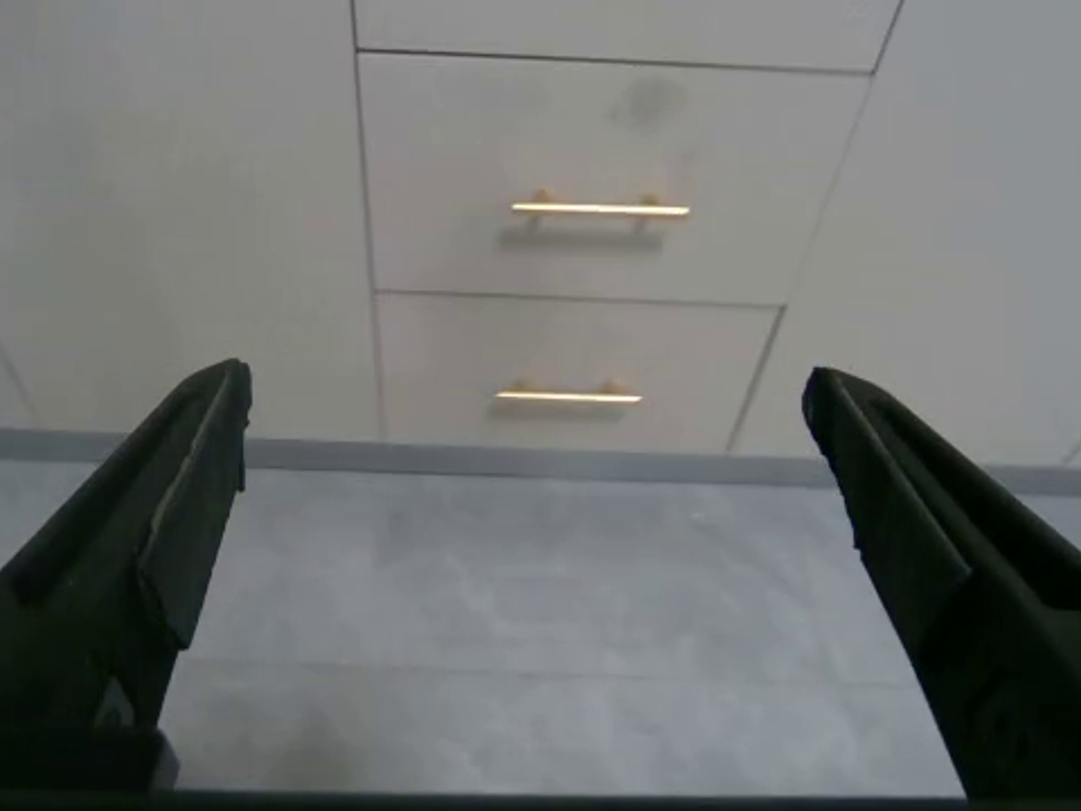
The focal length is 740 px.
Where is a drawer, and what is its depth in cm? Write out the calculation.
Position in the image: (489, 127)
Opposite edges: (368, 171), (825, 190)
Apparent size = sqrt((825 - 368)**2 + (190 - 171)**2) = 457 px
Physical size ~ 39.2 cm
Depth = focal length * physical size / apparent size = 740 * 39.2 / 457 = 63.5 cm
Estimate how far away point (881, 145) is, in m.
0.60
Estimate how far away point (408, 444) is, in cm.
84.6
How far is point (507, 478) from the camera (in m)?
0.95
